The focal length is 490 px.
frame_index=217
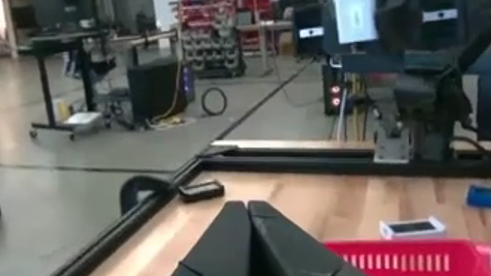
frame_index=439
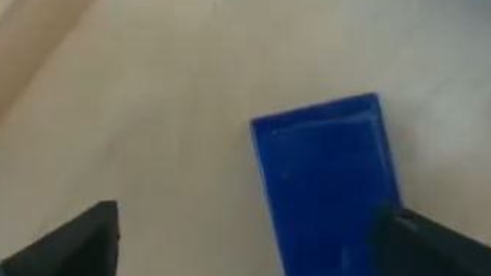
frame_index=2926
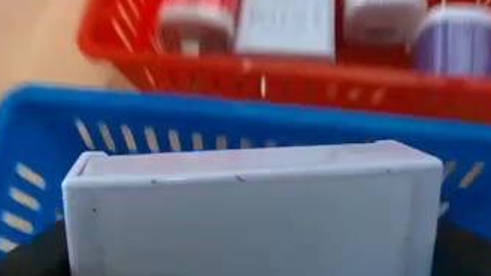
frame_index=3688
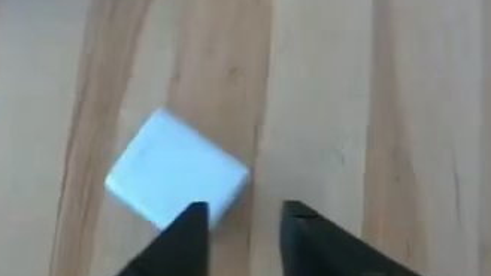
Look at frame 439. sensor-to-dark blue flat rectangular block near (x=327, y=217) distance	136 mm.
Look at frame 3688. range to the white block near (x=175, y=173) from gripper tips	77 mm.
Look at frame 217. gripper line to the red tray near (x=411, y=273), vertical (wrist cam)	Down 200 mm.
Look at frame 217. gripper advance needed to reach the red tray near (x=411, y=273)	256 mm.
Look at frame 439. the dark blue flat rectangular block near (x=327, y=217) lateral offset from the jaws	Right 25 mm.
